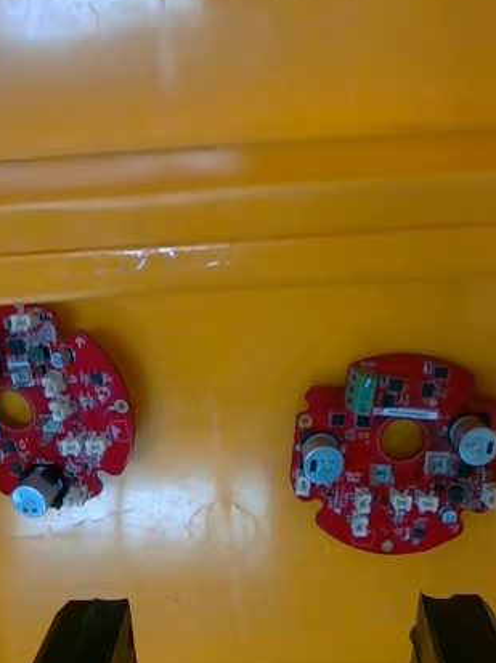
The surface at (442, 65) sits 0.215 meters from the camera.
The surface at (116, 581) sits 0.310 meters from the camera.
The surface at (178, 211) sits 0.176 meters from the camera.
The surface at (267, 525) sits 0.293 meters from the camera.
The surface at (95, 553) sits 0.304 meters from the camera.
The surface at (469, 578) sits 0.300 meters from the camera.
